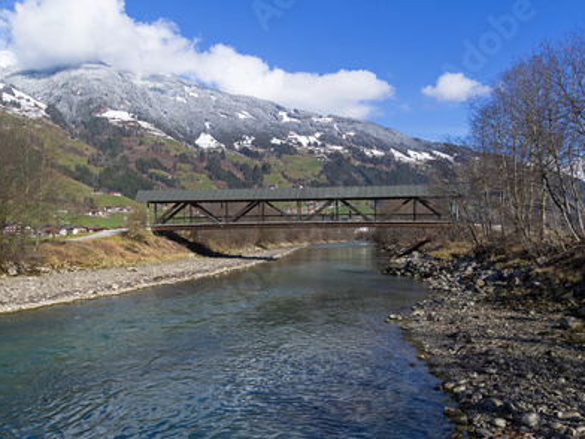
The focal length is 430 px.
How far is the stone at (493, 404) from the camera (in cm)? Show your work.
Edge pixels: (482, 402), (505, 407)
Physical span: about 38.6 cm
Span in pixels = sqrt((505 - 482)^2 + (407 - 402)^2) = 24 px
Distance from the camera = focal length * physical span / span in pixels = 430 * 38.6 / 24 = 691.6 cm
